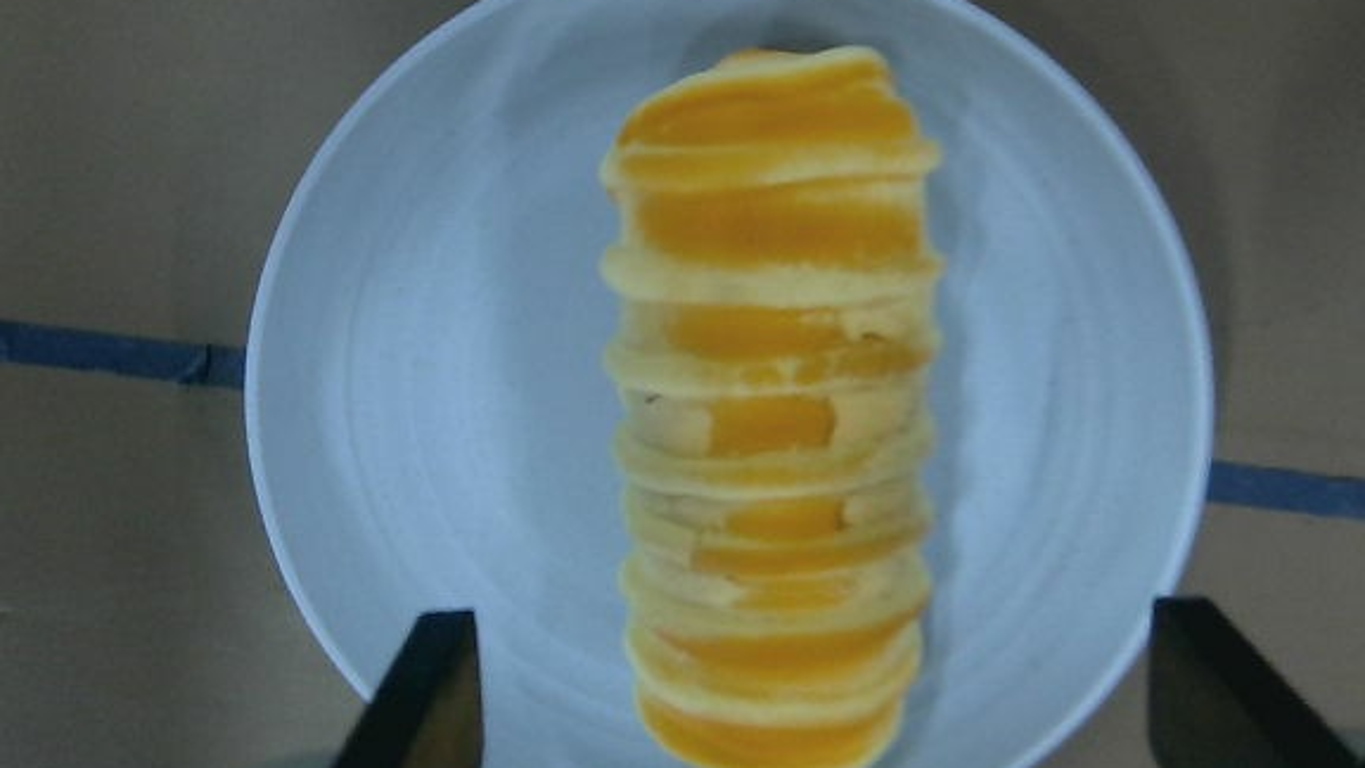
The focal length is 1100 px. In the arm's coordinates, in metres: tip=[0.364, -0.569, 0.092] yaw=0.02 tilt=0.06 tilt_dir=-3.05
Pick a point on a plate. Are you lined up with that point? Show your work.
Plate: pixel (432, 413)
Spot straight below the gripper: (805, 513)
Error right in the picture ≈ -0.085 m
Error up in the picture ≈ 0.008 m
Picture right, in the arm's axes = (cos(yaw), sin(yaw)) = (cos(0.02), sin(0.02)) = (1.000, 0.020)
Picture up, in the arm's axes = (-sin(yaw), cos(yaw)) = (-0.020, 1.000)
Move = error right * picture right + error up * picture up = -0.085 * (1.000, 0.020) + 0.008 * (-0.020, 1.000) = (-0.085, 0.006) m
New position = tip + move = (0.364, -0.569) + (-0.085, 0.006) = (0.279, -0.563) m
Length of the move = sqrt((-0.085)^2 + 0.006^2) = 0.085 m
Lined up (within 0.02 m)? 0.085 >= 0.02, so no
